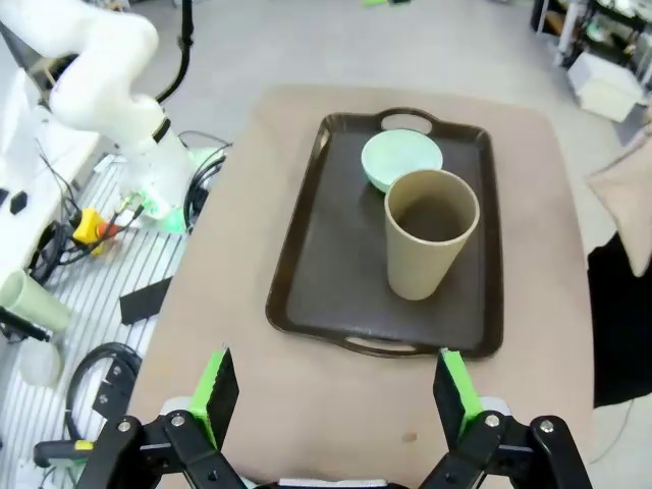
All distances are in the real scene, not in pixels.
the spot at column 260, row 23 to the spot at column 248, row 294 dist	299.5cm
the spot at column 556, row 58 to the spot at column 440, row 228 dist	278.0cm
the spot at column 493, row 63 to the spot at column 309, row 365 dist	254.1cm
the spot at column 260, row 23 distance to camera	266.0cm
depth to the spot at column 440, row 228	41.3cm
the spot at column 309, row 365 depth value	43.0cm
